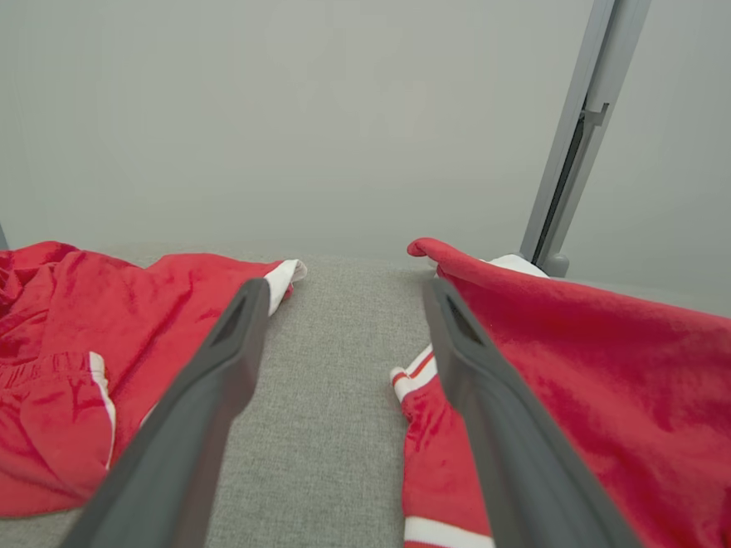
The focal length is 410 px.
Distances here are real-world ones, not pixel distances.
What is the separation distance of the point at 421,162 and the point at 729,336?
562 millimetres

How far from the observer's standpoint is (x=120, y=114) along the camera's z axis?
70.0 centimetres

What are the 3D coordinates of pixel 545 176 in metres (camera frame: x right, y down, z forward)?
(0.308, -0.168, 0.691)

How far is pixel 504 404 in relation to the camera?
0.07m

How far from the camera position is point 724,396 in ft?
0.61

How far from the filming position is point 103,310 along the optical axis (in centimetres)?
25.9

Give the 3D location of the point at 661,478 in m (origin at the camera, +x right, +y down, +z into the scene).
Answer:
(0.135, 0.093, 0.175)

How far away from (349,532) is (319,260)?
285 millimetres

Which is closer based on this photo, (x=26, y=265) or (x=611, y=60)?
(x=26, y=265)

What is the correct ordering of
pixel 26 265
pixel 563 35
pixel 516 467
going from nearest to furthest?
pixel 516 467, pixel 26 265, pixel 563 35

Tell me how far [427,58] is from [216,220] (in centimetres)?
47.3

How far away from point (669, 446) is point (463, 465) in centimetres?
9.9

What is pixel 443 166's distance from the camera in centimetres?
69.6

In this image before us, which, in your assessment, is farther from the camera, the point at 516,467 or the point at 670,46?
the point at 670,46

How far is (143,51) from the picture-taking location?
650 mm

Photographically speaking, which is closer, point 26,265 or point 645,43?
point 26,265

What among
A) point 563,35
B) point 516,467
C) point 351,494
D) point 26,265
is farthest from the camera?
point 563,35

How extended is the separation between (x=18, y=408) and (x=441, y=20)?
665 mm

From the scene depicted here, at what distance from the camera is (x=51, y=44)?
65.4 centimetres

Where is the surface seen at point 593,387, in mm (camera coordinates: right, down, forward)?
(132, 66, 228)

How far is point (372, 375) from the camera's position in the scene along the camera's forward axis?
0.847 ft

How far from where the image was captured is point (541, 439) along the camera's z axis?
0.204ft

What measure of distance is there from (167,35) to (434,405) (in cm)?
70.7
